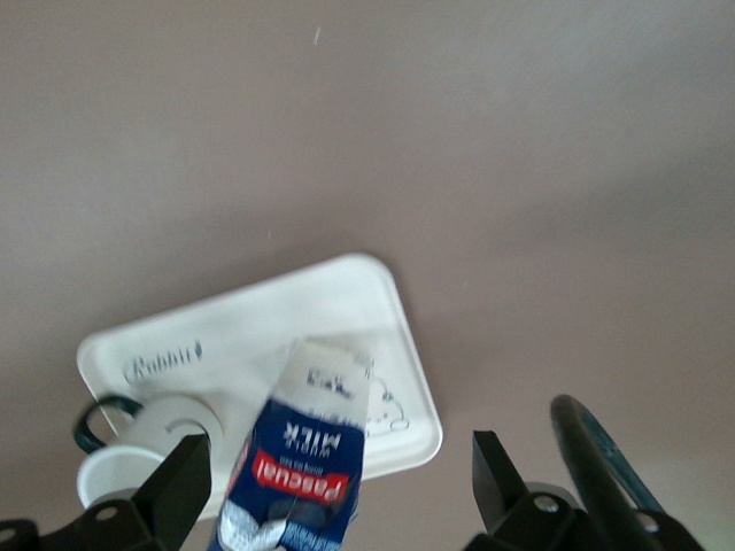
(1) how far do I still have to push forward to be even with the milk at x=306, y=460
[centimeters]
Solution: 7.7
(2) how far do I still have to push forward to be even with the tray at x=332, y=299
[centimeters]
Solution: 23.2
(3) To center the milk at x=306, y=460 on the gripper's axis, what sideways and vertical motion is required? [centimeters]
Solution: left: 2.4, down: 5.2
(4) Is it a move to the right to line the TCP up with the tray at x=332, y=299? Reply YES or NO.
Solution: NO
